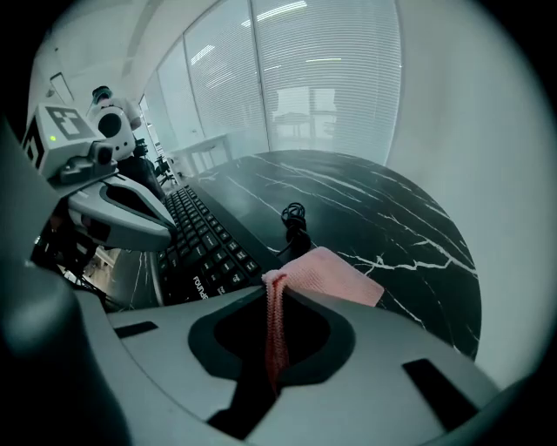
Question: At what distance from the camera does the pink cloth located at (327, 272) appear?
Answer: 119 mm

Question: Pixel (207, 246) is less than 100 mm from camera, true?
Answer: no

Question: For the log: distance between pixel (391, 220) and the pink cloth located at (327, 272)?
Answer: 170 mm

Question: distance from pixel (175, 118) to pixel (182, 133)?
Answer: 330 mm

